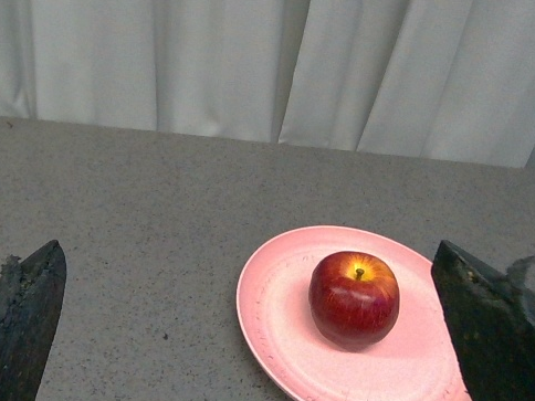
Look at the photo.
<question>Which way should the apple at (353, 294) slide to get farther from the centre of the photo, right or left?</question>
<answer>right</answer>
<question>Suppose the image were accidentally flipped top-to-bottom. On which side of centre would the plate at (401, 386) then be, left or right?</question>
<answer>right</answer>
